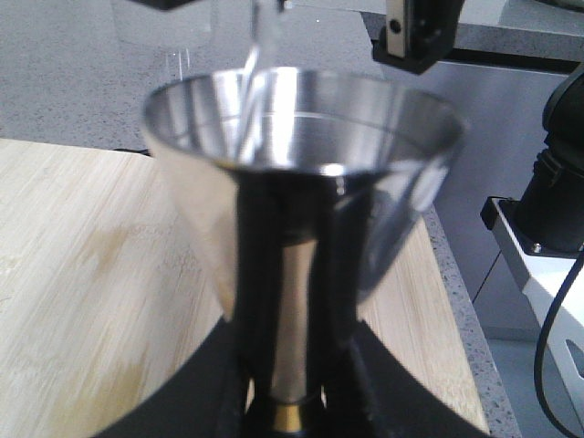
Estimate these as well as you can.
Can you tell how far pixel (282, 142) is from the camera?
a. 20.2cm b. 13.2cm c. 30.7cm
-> b
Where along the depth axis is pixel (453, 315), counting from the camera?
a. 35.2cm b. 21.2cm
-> b
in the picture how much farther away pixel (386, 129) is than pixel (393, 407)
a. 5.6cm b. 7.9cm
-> a
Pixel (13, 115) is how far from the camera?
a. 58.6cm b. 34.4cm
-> b
